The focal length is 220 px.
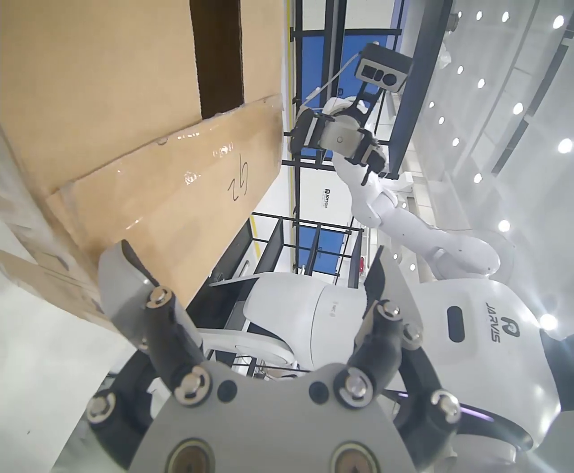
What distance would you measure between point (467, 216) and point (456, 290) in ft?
15.652

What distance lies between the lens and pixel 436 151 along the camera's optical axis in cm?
454.3

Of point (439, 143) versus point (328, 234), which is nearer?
point (328, 234)

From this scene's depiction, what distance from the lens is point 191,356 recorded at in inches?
2.64

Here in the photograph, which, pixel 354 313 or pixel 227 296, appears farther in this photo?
pixel 227 296

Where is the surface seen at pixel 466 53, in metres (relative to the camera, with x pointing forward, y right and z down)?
(3.592, 3.606, -3.507)

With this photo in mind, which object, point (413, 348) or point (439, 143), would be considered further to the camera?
point (439, 143)

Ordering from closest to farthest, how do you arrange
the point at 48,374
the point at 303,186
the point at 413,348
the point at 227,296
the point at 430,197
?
the point at 413,348 < the point at 48,374 < the point at 227,296 < the point at 303,186 < the point at 430,197

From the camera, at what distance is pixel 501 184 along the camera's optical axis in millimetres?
3363

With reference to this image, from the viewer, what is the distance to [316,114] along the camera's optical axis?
0.287 metres

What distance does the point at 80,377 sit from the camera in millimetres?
246

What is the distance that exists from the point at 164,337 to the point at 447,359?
17.68 inches

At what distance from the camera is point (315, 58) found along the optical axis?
2260mm

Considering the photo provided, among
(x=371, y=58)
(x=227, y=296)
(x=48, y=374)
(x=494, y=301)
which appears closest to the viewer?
(x=48, y=374)

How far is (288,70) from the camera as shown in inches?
93.41

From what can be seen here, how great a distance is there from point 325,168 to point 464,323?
82.9cm

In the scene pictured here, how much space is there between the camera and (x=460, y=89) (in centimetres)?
385.2

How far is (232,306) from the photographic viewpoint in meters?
0.828

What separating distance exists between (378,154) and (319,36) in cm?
274.4

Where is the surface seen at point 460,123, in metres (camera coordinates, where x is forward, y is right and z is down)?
(3.921, 3.622, -2.265)

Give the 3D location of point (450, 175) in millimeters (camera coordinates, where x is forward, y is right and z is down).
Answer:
(4256, 3638, -1339)

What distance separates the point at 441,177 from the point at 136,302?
19.186 feet

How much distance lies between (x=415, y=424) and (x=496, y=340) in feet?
1.348
